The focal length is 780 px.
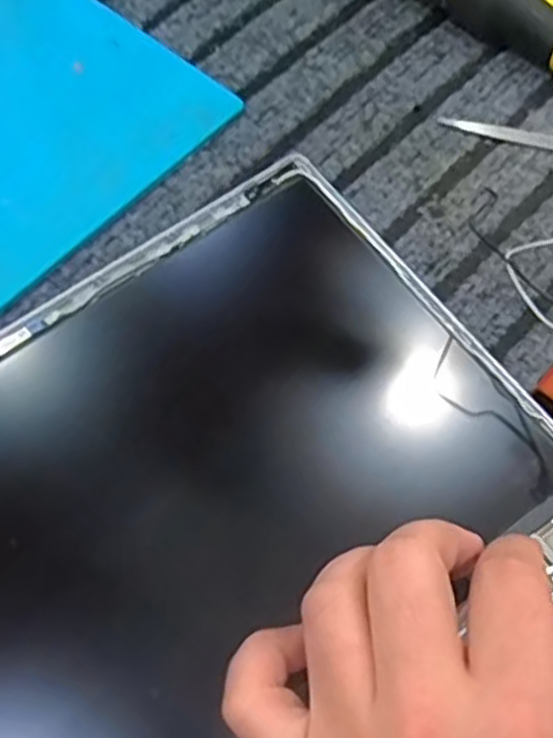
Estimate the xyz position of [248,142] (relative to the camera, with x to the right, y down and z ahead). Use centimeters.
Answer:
(-1.2, -10.2, 38.5)

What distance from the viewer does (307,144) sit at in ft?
1.252

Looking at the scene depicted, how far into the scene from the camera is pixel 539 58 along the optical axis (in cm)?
38.9

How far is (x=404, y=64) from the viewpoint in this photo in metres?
0.403

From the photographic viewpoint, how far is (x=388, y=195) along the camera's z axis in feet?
1.197

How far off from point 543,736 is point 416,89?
0.308 meters

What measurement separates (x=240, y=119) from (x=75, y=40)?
9.4 centimetres

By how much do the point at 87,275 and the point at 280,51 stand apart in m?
0.153

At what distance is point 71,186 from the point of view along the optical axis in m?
0.378

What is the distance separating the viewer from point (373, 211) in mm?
360

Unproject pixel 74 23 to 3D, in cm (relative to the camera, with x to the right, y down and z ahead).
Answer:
(-9.8, -16.6, 42.1)

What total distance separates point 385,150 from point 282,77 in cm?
6.7

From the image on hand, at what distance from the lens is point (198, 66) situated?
0.408m

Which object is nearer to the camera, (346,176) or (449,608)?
(449,608)

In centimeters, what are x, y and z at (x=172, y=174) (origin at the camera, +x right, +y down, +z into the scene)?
(-4.7, -8.6, 37.7)

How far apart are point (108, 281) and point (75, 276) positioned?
0.058 feet

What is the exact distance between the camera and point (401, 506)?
76.8 centimetres

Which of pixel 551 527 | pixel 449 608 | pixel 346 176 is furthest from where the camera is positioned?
pixel 346 176

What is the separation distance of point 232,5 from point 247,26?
0.016 meters

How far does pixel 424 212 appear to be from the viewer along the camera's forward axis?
14.15 inches

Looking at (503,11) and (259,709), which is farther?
(503,11)

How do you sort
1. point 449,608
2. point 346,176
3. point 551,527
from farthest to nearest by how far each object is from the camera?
point 346,176 → point 551,527 → point 449,608
